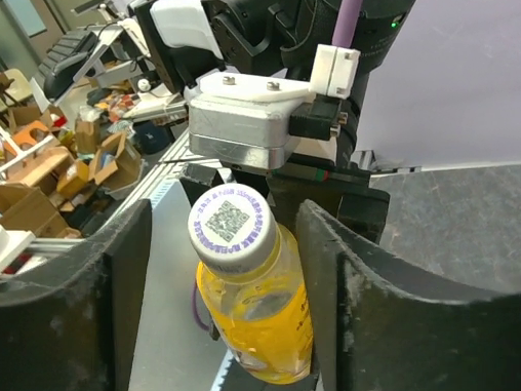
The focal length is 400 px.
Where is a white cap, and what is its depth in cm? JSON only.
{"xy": [233, 230], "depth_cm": 13.5}
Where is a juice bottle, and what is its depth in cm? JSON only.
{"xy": [250, 284], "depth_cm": 15.2}
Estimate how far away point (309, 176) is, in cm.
20.3
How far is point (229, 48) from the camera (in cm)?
30.4
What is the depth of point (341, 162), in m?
0.215
